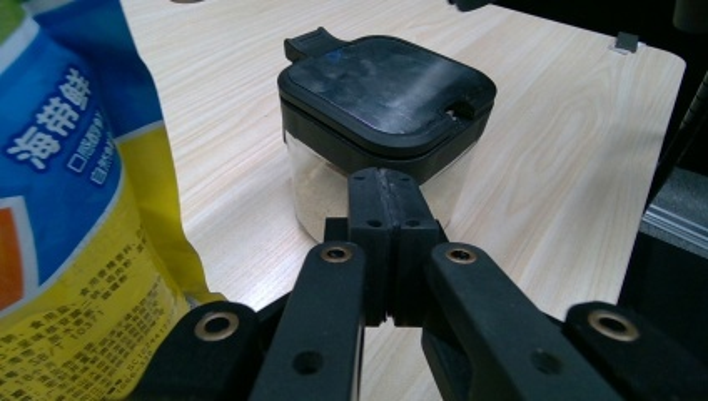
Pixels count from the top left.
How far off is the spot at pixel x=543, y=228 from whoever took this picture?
213 mm
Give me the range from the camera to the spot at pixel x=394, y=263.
84 mm
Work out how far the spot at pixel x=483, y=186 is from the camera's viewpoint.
236 mm
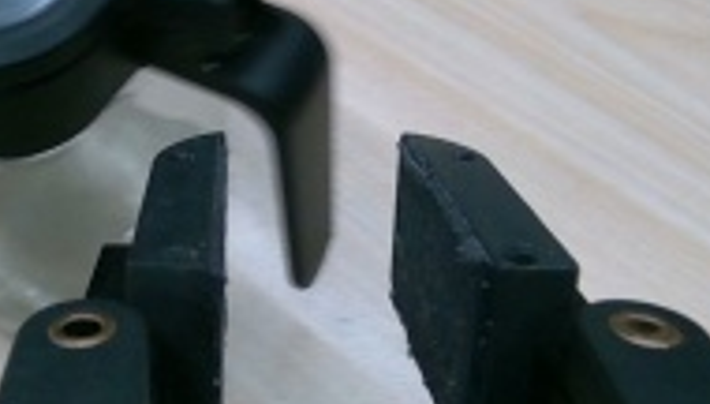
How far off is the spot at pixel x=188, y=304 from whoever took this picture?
73 mm
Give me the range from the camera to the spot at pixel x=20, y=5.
100 mm
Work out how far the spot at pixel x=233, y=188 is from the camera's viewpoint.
197 mm
